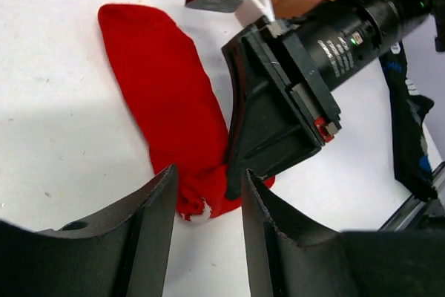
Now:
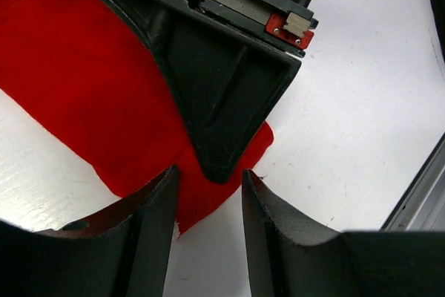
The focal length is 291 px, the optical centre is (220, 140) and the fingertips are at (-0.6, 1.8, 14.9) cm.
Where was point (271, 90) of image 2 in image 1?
[296, 155]
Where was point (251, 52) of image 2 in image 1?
[299, 129]
